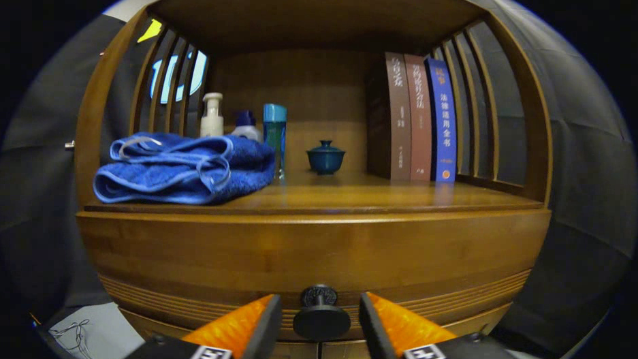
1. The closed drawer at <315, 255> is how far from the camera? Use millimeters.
Roughly 137 mm.
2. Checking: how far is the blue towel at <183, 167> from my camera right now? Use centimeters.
Roughly 16.3 cm.
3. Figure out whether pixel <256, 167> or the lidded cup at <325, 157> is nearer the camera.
Pixel <256, 167>.
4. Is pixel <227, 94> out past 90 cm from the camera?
No.
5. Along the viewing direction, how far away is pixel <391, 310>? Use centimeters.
Roughly 9.8 cm.
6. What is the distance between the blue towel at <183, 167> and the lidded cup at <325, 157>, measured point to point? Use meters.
Roughly 0.253 m.
